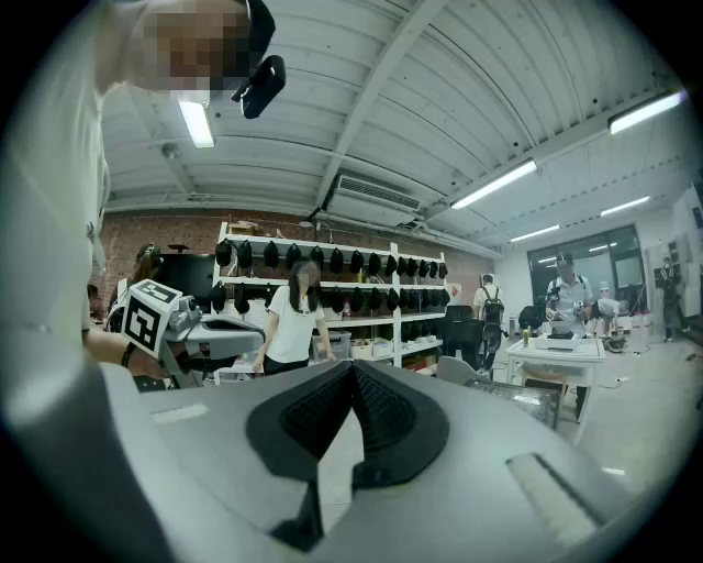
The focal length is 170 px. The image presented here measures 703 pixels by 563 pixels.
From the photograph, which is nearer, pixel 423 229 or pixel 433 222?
pixel 423 229

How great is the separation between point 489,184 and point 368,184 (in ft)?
4.636

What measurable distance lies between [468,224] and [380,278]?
2.525 m

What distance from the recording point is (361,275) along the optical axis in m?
2.108

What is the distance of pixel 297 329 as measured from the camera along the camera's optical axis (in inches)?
50.26

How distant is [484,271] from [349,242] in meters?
4.026

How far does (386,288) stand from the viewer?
194.3 centimetres

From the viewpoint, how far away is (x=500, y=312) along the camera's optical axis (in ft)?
6.391

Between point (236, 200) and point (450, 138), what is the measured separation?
2.774 meters

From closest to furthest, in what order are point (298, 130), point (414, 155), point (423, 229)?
1. point (298, 130)
2. point (414, 155)
3. point (423, 229)

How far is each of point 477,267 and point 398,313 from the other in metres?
3.395

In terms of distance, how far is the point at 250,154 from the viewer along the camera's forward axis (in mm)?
1437

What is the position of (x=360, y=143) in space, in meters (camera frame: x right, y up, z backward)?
(0.078, 1.434, -1.445)

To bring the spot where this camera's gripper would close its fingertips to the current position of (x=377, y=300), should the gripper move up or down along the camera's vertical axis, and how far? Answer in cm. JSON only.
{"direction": "down", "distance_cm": 17.4}

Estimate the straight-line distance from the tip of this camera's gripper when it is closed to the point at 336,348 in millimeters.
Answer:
1701

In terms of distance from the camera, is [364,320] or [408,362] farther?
[408,362]

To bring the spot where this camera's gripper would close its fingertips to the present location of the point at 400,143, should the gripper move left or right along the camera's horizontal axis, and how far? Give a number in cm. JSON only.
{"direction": "right", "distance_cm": 50.3}

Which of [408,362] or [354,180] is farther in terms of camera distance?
[408,362]

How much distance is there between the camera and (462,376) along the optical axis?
39.31 inches

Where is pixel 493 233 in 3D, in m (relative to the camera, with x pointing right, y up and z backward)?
(3.135, 1.037, -2.968)

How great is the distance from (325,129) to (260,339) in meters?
1.867

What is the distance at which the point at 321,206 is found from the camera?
7.679 feet

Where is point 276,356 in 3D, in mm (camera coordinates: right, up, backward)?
(-646, -644, -1240)

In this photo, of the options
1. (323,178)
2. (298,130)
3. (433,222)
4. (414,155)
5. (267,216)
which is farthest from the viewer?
(433,222)

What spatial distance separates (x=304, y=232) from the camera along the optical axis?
2317 millimetres

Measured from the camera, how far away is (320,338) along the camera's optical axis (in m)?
1.609

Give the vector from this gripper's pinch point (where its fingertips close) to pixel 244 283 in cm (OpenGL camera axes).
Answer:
(-100.6, 2.4, -126.7)
